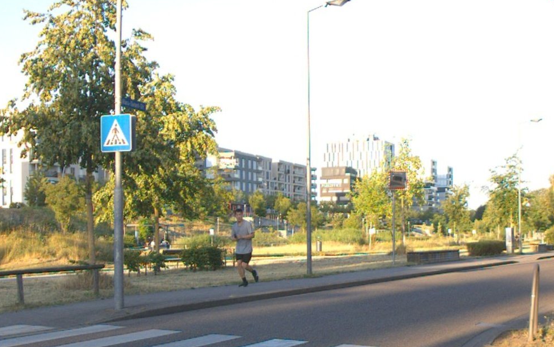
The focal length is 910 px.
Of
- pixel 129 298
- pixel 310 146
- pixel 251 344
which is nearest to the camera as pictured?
pixel 251 344

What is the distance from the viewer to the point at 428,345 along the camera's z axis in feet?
39.2

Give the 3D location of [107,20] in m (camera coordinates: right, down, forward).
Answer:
(-3.77, -3.24, 20.35)

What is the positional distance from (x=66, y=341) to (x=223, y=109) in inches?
827

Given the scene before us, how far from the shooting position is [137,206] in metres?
32.1

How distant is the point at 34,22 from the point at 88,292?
228 inches

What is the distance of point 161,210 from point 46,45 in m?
13.0

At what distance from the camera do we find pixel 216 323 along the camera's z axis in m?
14.3

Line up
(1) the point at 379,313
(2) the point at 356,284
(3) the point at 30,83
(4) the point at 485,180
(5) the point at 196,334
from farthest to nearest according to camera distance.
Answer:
(4) the point at 485,180 > (2) the point at 356,284 > (3) the point at 30,83 > (1) the point at 379,313 > (5) the point at 196,334

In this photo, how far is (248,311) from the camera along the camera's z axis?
53.3ft

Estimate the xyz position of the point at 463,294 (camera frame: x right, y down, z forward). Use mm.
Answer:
(4236, 2620, 20659)

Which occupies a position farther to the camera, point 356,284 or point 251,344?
point 356,284

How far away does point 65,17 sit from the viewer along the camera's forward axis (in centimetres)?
1995

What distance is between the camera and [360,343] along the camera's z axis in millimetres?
12011

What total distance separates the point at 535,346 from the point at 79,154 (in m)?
11.2

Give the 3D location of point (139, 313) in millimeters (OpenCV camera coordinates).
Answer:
(-2260, 2183, 14795)

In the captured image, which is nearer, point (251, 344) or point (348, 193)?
point (251, 344)

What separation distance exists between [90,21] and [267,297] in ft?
22.5

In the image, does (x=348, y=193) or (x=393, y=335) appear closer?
(x=393, y=335)

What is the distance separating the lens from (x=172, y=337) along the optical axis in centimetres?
1241

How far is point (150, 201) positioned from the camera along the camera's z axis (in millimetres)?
32896

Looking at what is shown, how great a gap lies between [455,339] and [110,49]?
417 inches

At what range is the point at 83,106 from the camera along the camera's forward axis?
1974cm
